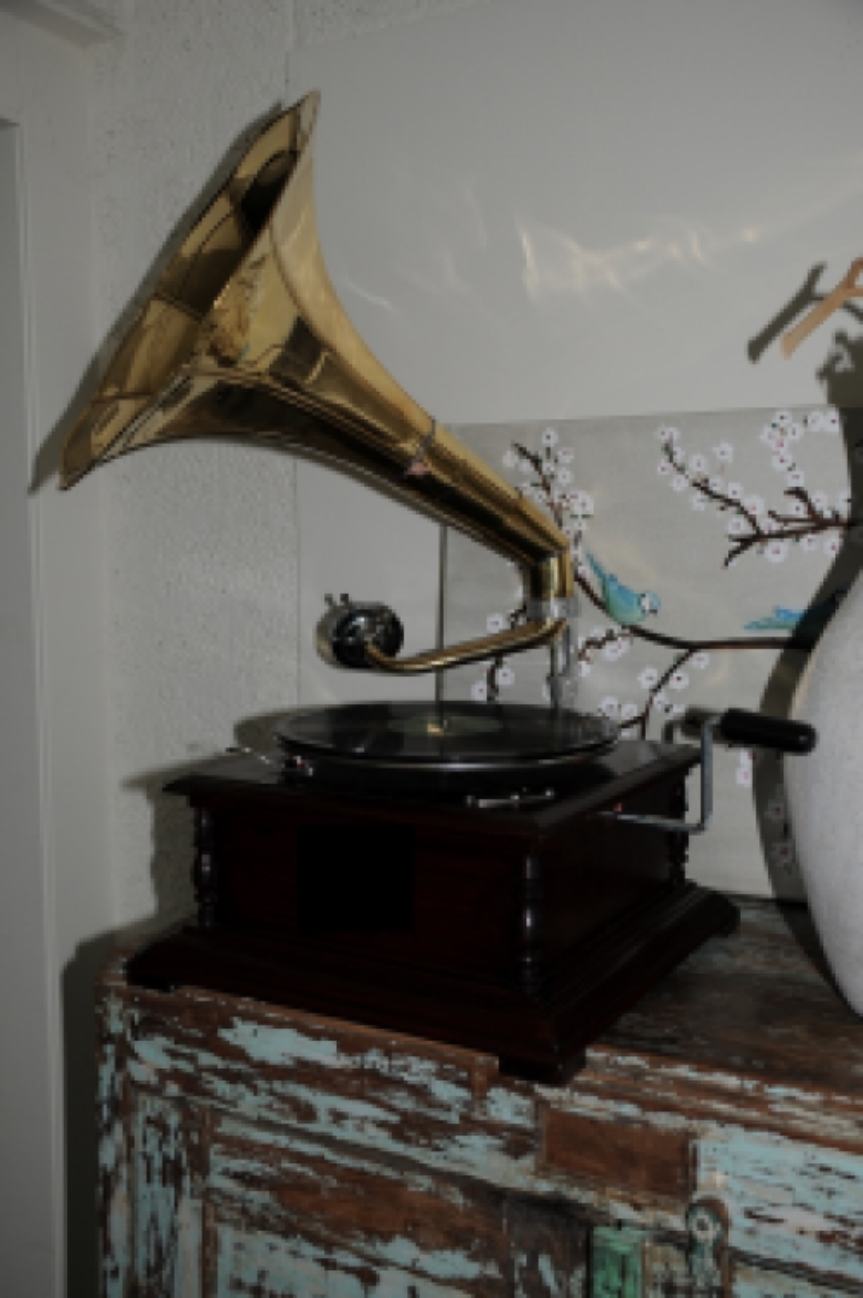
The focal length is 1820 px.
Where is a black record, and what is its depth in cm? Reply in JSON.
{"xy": [440, 744], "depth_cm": 160.8}
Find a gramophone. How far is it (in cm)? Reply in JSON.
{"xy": [401, 793], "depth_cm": 154.5}
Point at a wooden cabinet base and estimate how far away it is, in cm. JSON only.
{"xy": [444, 993], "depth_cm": 151.3}
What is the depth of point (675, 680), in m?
1.911
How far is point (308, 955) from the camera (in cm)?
158.7
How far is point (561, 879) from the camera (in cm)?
153.1
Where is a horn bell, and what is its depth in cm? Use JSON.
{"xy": [304, 378], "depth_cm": 170.3}
